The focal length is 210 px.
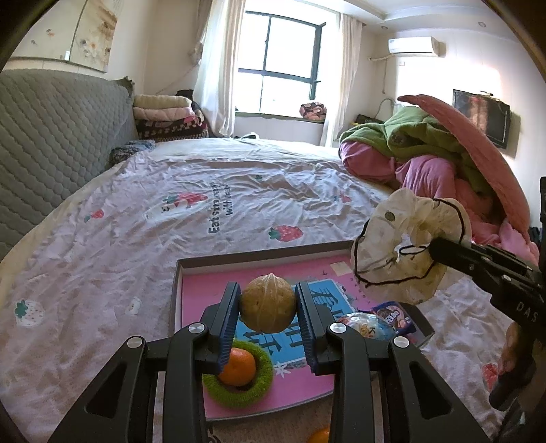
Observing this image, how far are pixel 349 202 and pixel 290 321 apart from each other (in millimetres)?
549

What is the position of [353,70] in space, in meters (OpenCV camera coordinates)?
(1.211, -2.381, 2.194)

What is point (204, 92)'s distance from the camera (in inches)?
77.09

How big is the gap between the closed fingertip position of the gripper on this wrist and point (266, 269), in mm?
202

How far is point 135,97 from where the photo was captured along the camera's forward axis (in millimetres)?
1186

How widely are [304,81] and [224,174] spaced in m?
3.32

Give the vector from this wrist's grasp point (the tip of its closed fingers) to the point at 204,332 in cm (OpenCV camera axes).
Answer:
(-2.6, 0.5, -5.5)

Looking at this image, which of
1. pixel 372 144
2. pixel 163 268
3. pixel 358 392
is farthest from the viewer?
pixel 372 144

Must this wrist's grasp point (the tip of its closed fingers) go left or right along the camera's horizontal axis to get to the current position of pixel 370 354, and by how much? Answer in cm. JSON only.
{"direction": "right", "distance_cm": 3.9}

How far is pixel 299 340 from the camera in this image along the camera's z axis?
22.5 cm

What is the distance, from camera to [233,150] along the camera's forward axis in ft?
3.69

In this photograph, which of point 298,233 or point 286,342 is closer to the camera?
point 286,342

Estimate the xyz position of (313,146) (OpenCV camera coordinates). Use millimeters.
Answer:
(334, -667, 1489)

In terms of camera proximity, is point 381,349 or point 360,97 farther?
point 360,97

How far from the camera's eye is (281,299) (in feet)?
0.35

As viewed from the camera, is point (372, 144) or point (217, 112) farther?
point (217, 112)

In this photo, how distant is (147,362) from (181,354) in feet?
0.05

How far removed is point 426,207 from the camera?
0.13 m

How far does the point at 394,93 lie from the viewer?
7.147 ft

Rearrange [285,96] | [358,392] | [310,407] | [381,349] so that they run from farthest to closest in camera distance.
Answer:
1. [285,96]
2. [310,407]
3. [381,349]
4. [358,392]

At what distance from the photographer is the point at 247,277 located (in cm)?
31.3

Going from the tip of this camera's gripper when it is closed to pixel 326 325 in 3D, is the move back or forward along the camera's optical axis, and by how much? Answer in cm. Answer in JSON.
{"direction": "back", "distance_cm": 4.9}

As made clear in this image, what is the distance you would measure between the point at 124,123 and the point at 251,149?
0.94 m

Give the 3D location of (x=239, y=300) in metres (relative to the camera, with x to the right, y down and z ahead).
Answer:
(-0.017, 0.037, 0.113)

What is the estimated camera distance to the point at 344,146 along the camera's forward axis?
97.9 cm

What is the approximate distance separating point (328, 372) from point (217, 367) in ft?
0.14

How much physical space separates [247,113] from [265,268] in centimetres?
267.8
